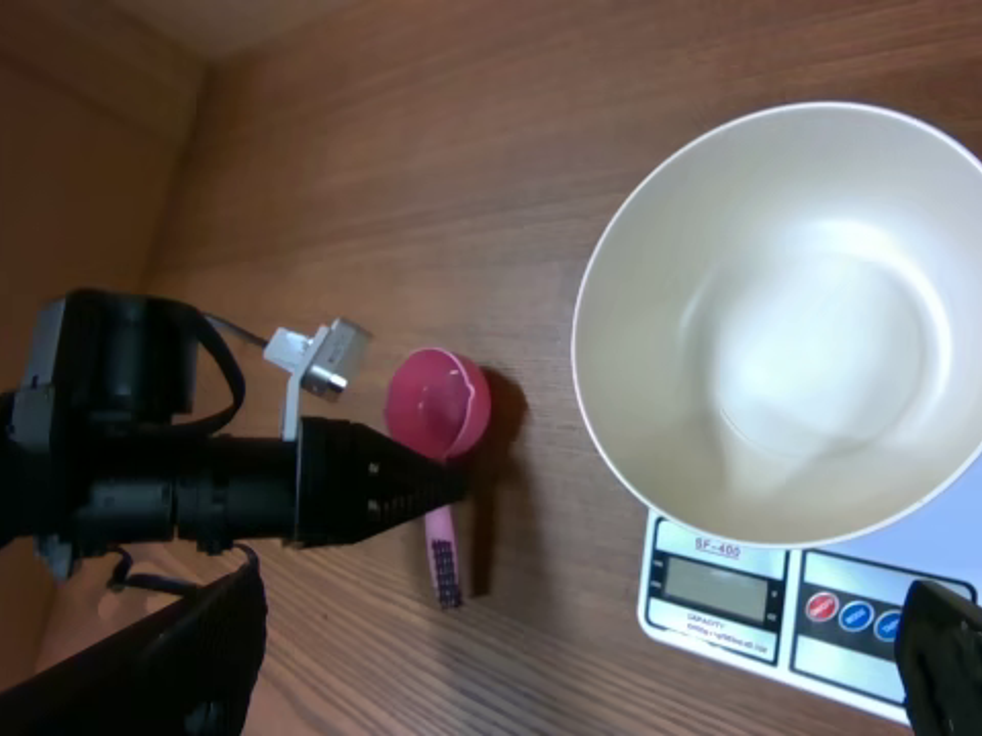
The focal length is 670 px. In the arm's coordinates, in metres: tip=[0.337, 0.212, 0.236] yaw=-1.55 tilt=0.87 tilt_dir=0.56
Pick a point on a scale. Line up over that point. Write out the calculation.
Scale: pixel (782, 612)
Where the gripper would land: (862, 577)
Offset right in the image ≈ -0.036 m
Offset up in the image ≈ -0.015 m
Image right, in the arm's axes = (cos(yaw), sin(yaw)) = (cos(-1.55), sin(-1.55)) = (0.021, -1.000)
Image up, in the arm's axes = (-sin(yaw), cos(yaw)) = (1.000, 0.021)
Move = offset right · image right + offset up · image up = -0.036 · (0.021, -1.000) + (-0.015) · (1.000, 0.021) = (-0.016, 0.036) m
Goal = tip + move = (0.337, 0.212) + (-0.016, 0.036) = (0.321, 0.248) m
Distance to move = √((-0.016)² + 0.036²) = 0.039 m
Lined up before moving (within 0.02 m)? 0.039 ≥ 0.02, so no
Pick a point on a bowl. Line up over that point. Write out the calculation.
Bowl: pixel (809, 299)
Where the gripper would land: (862, 577)
Offset right in the image ≈ -0.007 m
Offset up in the image ≈ 0.121 m
Image right, in the arm's axes = (cos(yaw), sin(yaw)) = (cos(-1.55), sin(-1.55)) = (0.021, -1.000)
Image up, in the arm's axes = (-sin(yaw), cos(yaw)) = (1.000, 0.021)
Move = offset right · image right + offset up · image up = -0.007 · (0.021, -1.000) + 0.121 · (1.000, 0.021) = (0.121, 0.010) m
Goal = tip + move = (0.337, 0.212) + (0.121, 0.010) = (0.458, 0.222) m
Distance to move = √(0.121² + 0.010²) = 0.121 m
Lined up before moving (within 0.02 m)? 0.121 ≥ 0.02, so no
